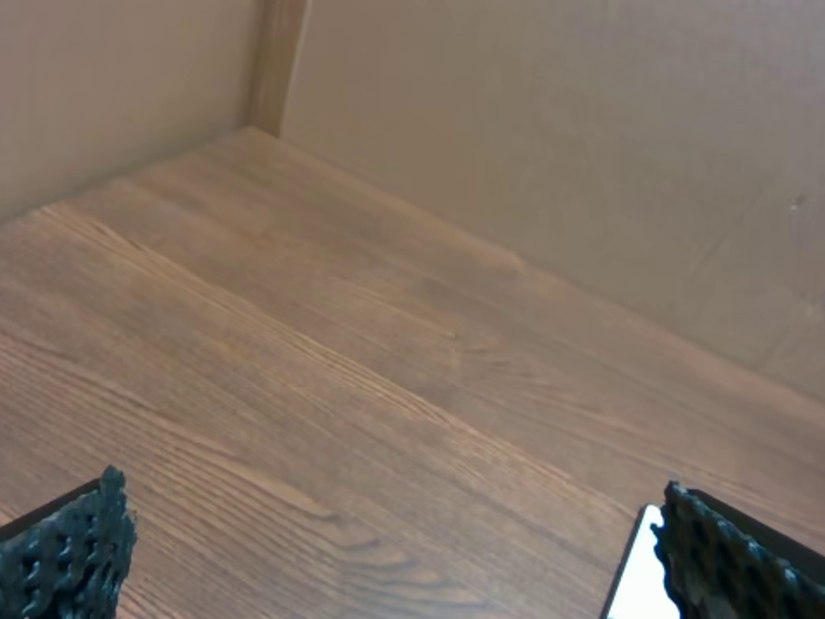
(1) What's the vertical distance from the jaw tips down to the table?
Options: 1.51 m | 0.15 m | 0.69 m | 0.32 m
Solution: 0.32 m
